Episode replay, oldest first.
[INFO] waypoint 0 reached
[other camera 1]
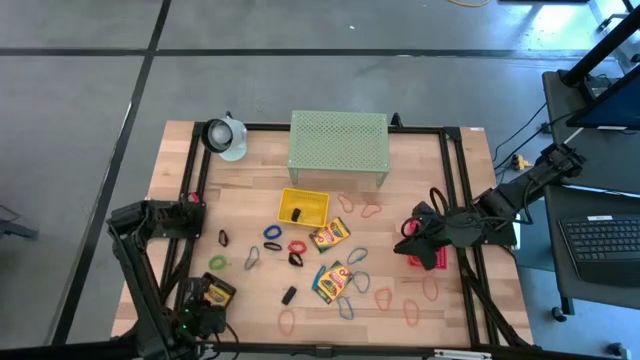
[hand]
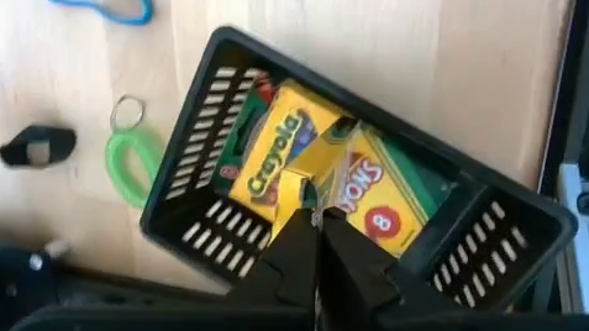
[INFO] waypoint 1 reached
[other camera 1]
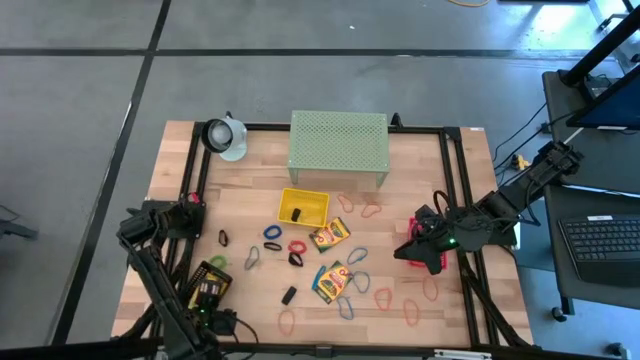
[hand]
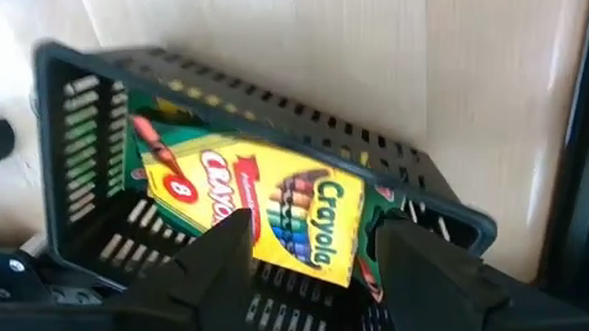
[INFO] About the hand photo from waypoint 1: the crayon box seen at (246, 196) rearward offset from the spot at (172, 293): 10 cm
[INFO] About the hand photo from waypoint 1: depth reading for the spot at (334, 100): 17 cm
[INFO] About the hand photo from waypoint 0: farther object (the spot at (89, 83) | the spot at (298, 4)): The spot at (89, 83)
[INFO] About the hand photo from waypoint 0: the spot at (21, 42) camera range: 25 cm
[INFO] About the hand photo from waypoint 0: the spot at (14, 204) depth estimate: 29 cm
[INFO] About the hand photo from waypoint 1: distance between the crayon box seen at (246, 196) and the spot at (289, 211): 2 cm
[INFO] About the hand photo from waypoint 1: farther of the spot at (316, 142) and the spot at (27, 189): The spot at (27, 189)
